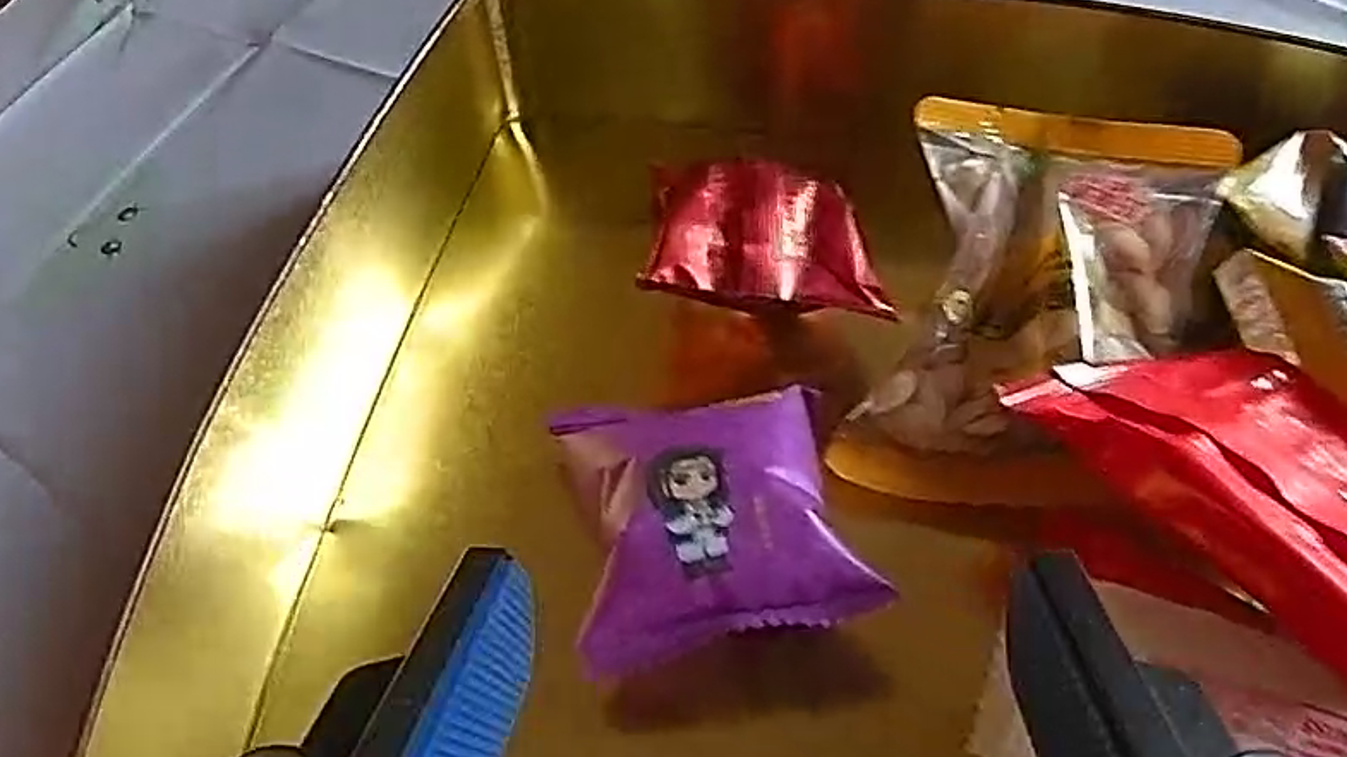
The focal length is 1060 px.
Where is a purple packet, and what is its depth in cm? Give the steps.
Position in the image: (709, 510)
Endpoints: (684, 410), (738, 628)
Size in the image = sqrt((738 - 684)**2 + (628 - 410)**2) = 225 px
Physical size ~ 4.2 cm
Depth = focal length * physical size / size in the image = 1060 * 4.2 / 225 = 19.8 cm
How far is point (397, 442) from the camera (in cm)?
22.4
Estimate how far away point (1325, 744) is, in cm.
13.8
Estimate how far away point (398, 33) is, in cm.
33.3
